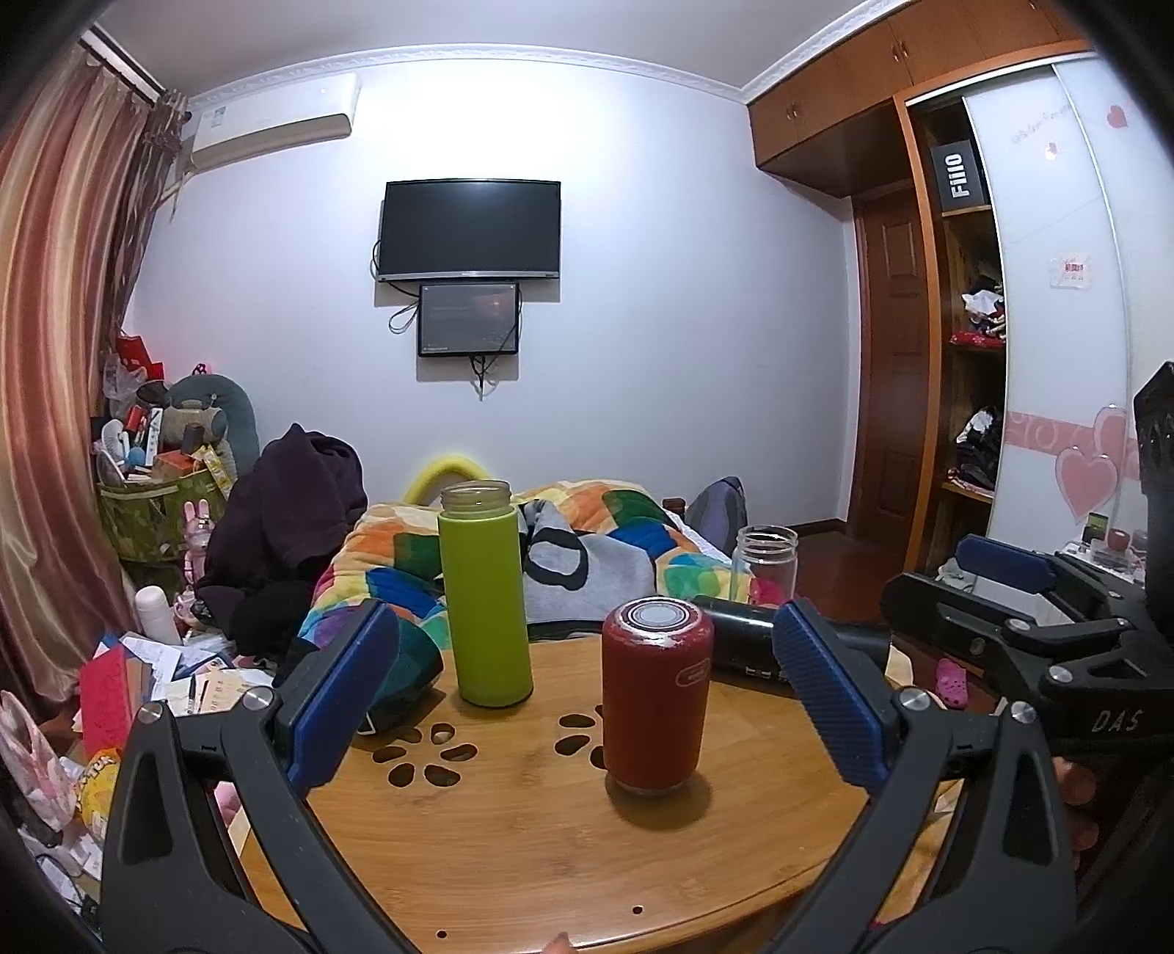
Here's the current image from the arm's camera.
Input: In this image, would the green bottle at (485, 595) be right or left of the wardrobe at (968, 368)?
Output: left
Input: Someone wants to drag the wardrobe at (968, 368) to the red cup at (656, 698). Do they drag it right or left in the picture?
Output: left
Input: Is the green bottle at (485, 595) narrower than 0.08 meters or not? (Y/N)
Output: Y
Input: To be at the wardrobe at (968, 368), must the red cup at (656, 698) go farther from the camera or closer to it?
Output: farther
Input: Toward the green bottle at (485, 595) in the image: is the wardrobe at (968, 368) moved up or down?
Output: down
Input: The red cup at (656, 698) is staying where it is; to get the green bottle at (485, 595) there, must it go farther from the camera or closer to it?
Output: closer
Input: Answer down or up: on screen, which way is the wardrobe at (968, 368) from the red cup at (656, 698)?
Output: up
